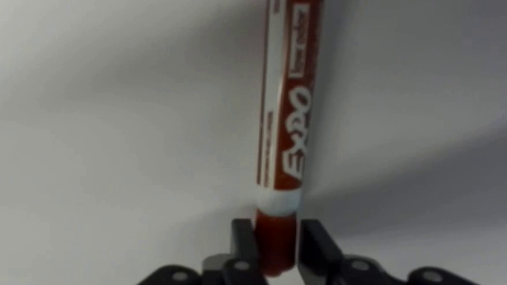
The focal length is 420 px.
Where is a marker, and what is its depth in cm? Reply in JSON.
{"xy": [287, 150], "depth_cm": 15.1}
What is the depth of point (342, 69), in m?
0.157
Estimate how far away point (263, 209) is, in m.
0.165
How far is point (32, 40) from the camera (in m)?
0.153
